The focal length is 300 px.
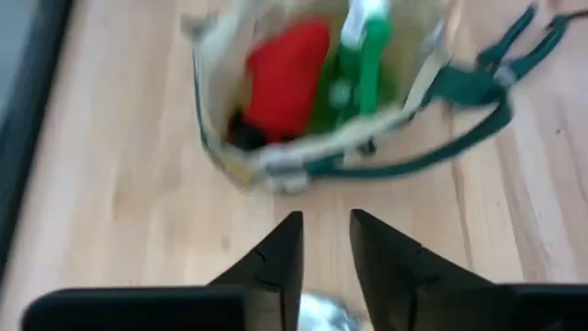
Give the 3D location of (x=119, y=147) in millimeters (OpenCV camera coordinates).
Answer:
(-214, -25, 358)

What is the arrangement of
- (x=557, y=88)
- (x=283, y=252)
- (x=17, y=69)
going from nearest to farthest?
(x=283, y=252) < (x=557, y=88) < (x=17, y=69)

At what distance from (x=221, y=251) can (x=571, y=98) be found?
0.407 meters

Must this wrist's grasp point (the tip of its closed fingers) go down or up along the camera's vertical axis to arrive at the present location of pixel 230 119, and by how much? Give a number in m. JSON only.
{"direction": "up", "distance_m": 0.059}

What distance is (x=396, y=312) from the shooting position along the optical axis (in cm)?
6.8

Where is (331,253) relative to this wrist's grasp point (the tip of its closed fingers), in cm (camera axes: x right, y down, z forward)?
(2.5, 6.6, 18.8)

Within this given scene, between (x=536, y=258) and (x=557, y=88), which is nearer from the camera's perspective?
(x=536, y=258)

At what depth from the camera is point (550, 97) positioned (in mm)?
320

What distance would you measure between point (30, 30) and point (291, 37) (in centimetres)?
42.4

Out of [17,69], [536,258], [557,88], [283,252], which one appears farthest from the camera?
[17,69]

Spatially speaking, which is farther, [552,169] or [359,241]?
[552,169]

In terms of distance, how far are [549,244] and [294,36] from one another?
30.2 centimetres

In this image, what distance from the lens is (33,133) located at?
365mm

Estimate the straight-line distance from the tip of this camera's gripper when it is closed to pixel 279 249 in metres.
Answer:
0.038

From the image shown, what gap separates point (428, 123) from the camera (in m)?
0.326

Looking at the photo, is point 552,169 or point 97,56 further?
point 97,56

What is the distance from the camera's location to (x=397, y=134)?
32.7cm

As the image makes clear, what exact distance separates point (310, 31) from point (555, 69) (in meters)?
0.297

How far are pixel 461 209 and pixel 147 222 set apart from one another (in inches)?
13.11

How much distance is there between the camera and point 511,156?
1.006ft

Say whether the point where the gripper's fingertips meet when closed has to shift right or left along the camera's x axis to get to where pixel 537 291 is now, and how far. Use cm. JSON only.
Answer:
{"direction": "right", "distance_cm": 1.8}

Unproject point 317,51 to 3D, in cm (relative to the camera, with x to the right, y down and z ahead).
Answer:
(1.6, -9.0, 22.9)

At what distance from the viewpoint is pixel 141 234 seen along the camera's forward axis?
1.065ft

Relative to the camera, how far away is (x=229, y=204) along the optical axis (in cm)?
32.4

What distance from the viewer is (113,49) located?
403 millimetres

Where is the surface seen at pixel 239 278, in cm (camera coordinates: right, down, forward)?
(-1.2, 2.2, 6.1)

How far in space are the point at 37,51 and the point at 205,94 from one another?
1.144 feet
